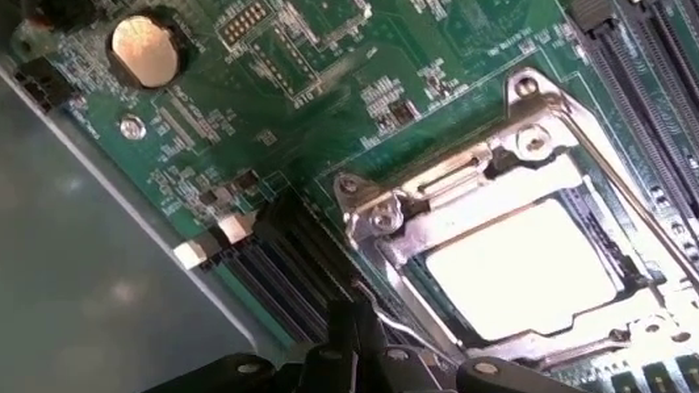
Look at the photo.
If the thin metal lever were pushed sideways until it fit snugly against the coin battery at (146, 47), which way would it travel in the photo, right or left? left
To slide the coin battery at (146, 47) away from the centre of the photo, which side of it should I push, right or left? right
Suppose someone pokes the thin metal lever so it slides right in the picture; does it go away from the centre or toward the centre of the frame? away from the centre
